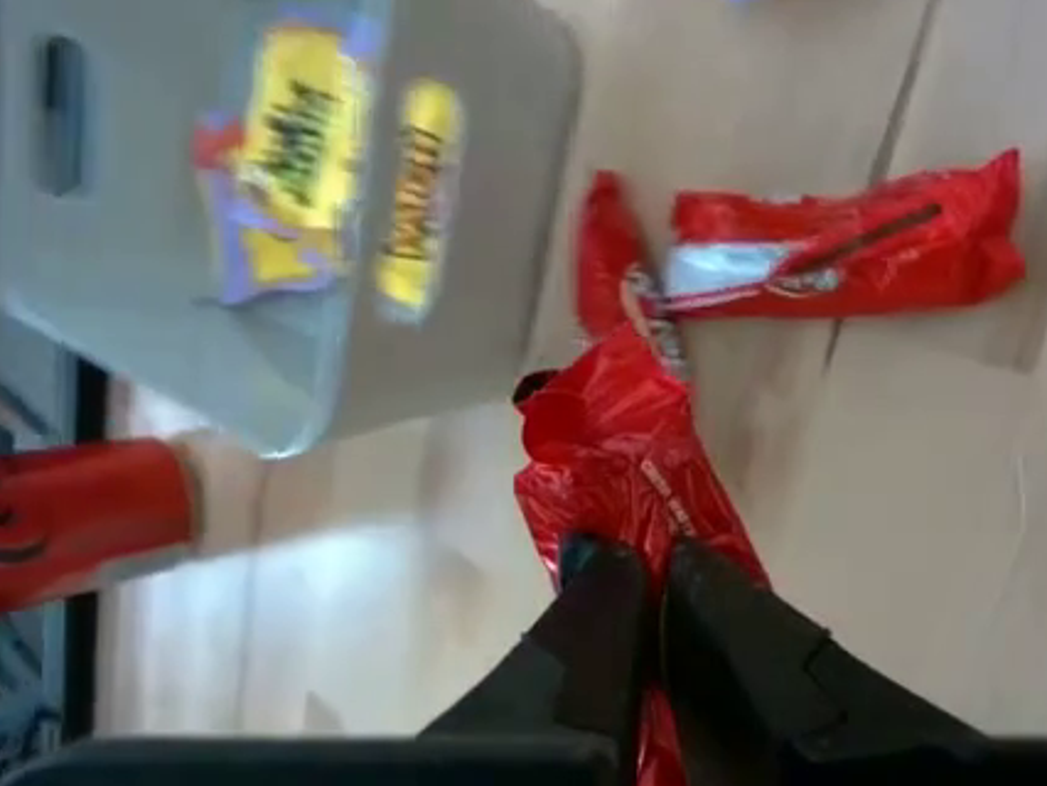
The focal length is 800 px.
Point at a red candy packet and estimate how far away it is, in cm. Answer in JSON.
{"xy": [893, 251], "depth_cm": 17.3}
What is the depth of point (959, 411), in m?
0.183
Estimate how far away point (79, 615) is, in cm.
45.0
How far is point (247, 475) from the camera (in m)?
0.350
